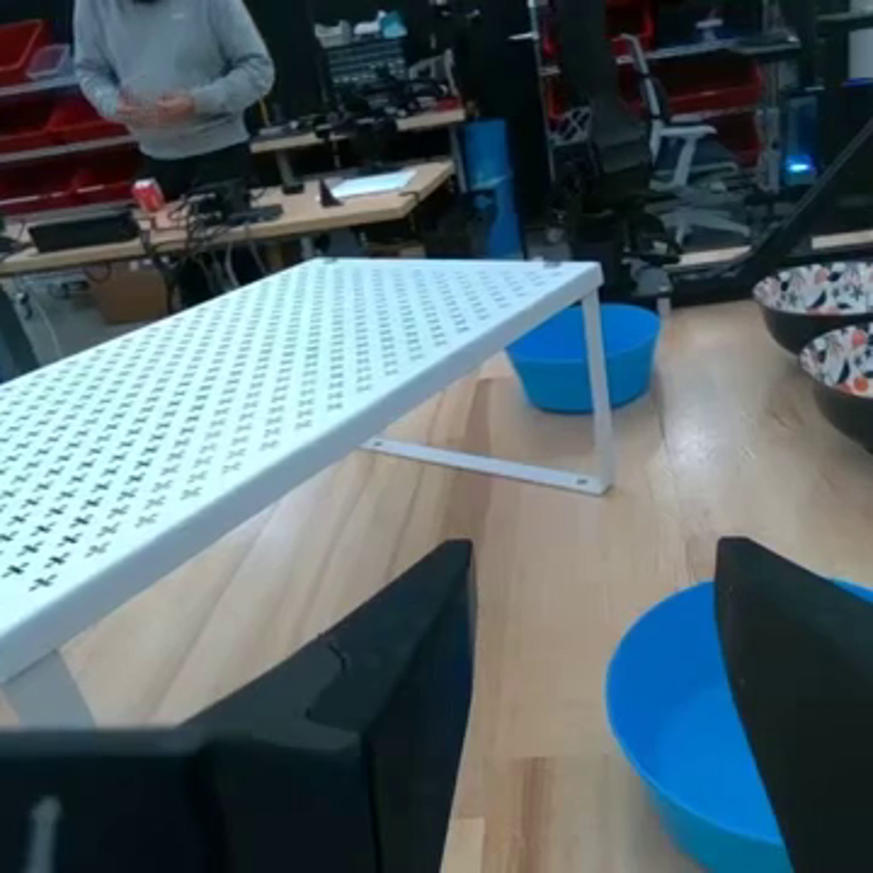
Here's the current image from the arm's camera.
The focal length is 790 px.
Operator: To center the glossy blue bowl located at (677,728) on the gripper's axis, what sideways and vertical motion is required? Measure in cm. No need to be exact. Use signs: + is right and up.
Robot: (4, -15)
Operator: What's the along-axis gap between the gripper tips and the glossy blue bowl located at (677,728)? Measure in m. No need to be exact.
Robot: 0.14
